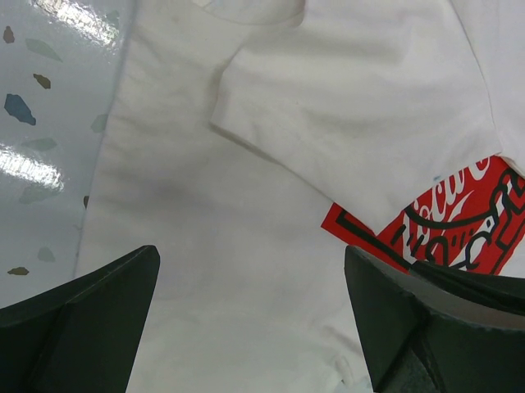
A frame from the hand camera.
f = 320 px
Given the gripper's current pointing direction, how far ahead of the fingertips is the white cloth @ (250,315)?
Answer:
1.4 cm
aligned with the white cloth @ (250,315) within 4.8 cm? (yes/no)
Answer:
No
